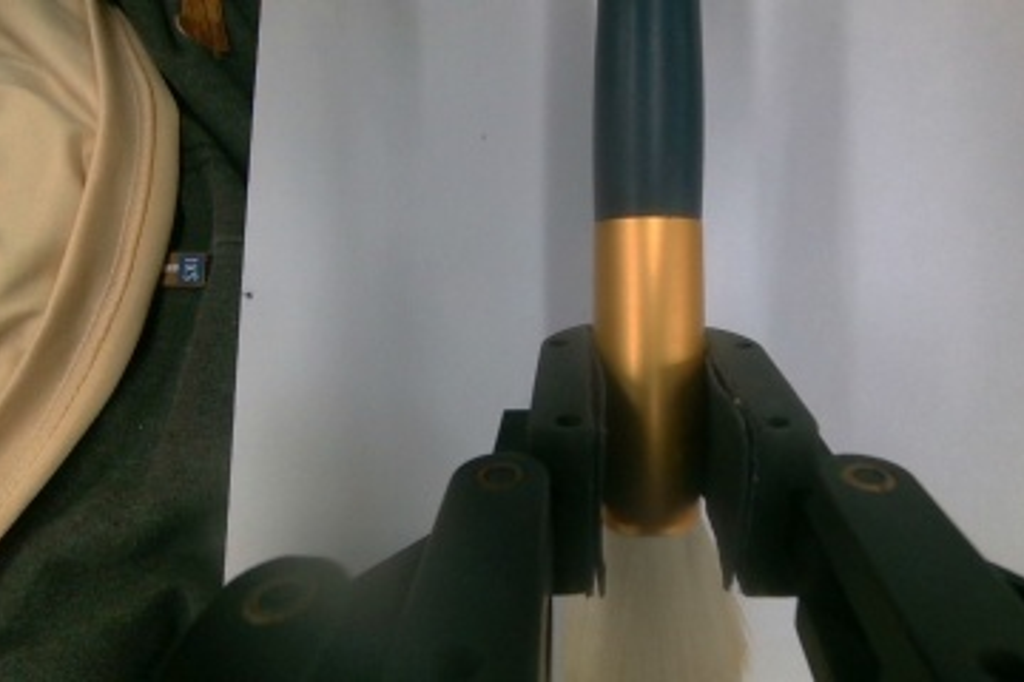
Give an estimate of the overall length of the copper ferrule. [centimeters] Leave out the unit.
3.9
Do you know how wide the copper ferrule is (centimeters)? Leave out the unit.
1.2
